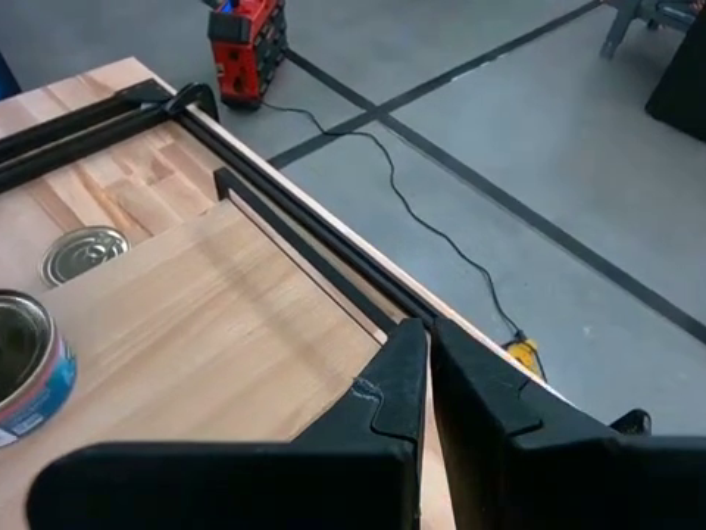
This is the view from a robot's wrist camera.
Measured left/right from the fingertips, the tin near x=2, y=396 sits 8.5 inches to the left.
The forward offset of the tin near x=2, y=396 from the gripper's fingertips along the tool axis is 4.5 inches.
